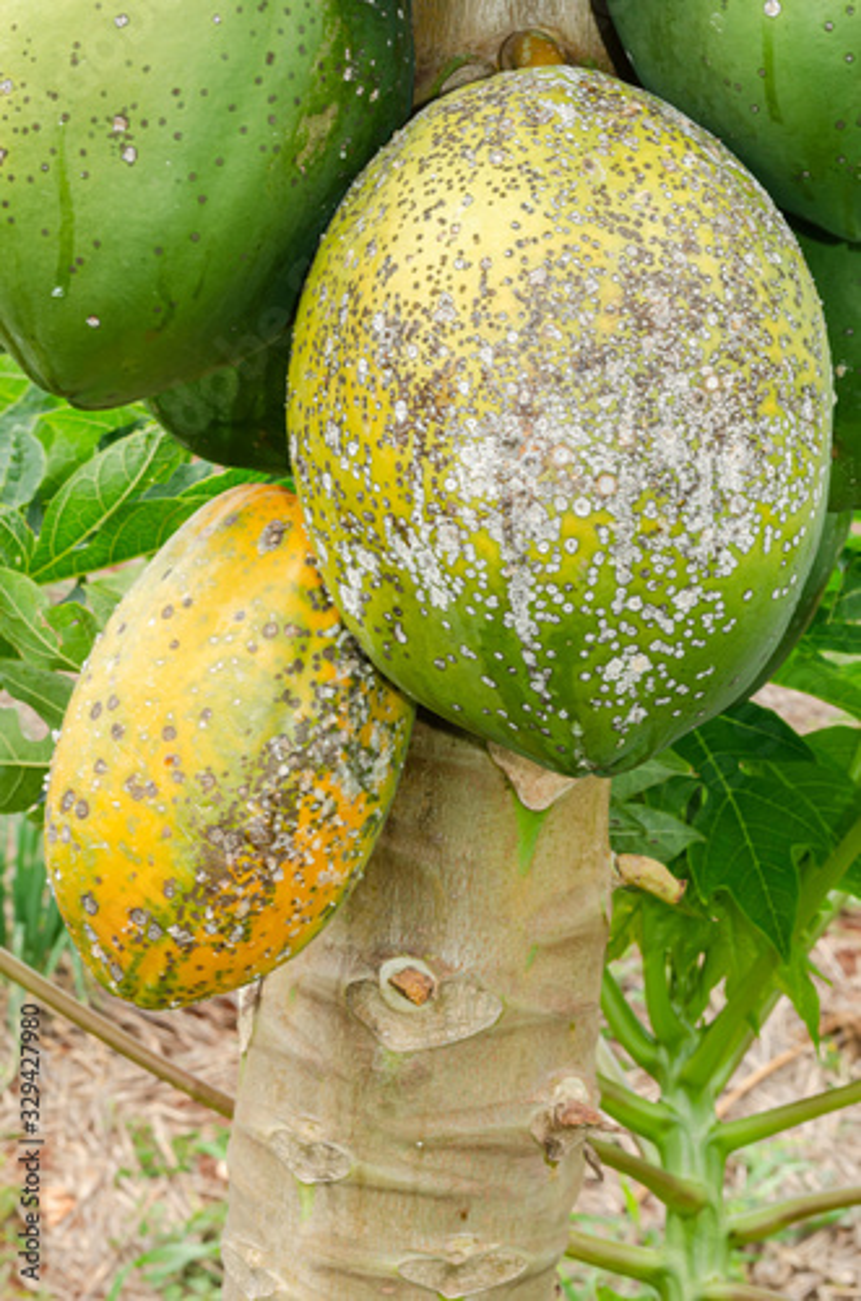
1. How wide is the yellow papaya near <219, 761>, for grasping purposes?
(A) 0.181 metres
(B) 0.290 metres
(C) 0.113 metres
(C) 0.113 metres
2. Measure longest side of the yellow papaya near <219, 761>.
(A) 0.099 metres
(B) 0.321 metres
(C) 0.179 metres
(C) 0.179 metres
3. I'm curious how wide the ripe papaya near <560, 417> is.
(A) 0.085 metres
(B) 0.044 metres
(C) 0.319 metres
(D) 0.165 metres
(D) 0.165 metres
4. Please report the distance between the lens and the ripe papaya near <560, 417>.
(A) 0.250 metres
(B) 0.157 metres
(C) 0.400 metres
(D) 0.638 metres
(D) 0.638 metres
